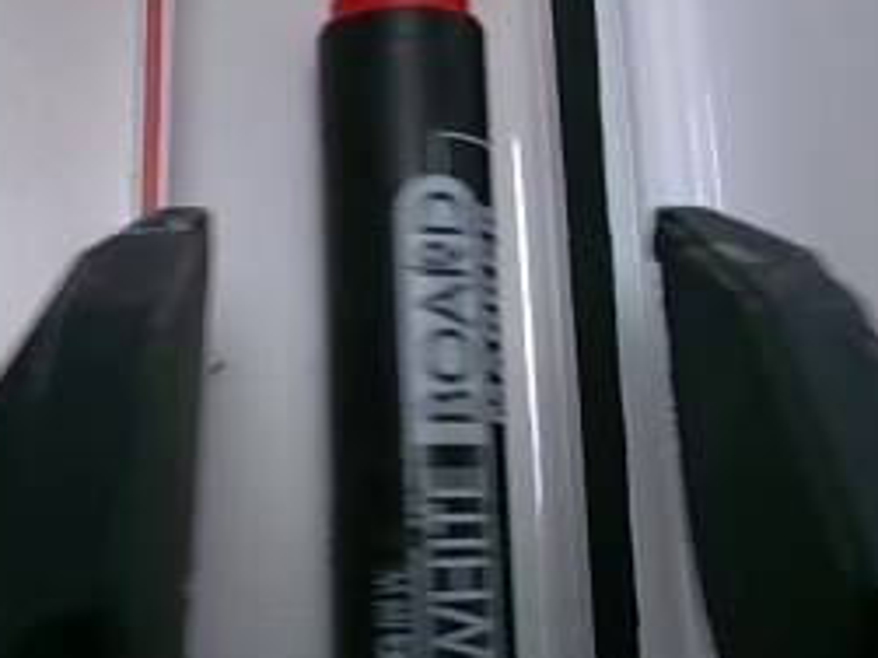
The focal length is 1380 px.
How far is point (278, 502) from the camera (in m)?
0.134
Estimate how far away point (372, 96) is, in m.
0.141
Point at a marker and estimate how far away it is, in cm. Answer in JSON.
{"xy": [418, 362], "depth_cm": 13.3}
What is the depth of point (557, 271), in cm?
14.7
